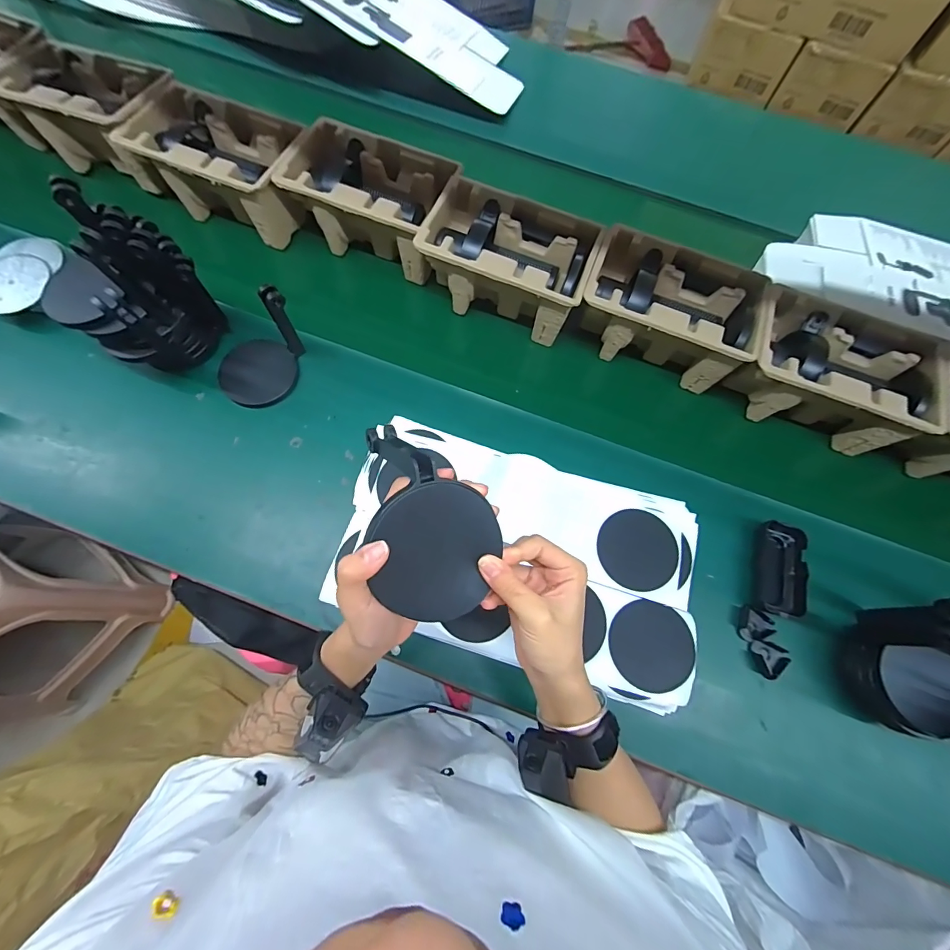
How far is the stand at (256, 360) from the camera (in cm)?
51.0
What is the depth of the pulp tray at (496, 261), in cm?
58.7
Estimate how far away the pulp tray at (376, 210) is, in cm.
61.3
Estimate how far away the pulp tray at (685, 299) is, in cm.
56.9
